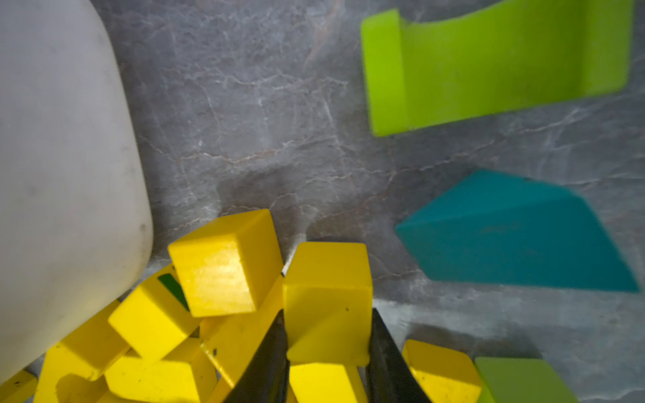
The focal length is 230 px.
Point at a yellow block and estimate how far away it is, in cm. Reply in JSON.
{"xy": [328, 280], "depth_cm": 7.6}
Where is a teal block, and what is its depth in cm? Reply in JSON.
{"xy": [507, 230], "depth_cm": 6.3}
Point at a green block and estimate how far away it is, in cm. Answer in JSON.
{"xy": [525, 53], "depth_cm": 6.3}
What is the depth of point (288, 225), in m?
0.11
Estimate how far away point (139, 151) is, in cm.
10.9
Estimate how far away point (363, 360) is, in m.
0.08
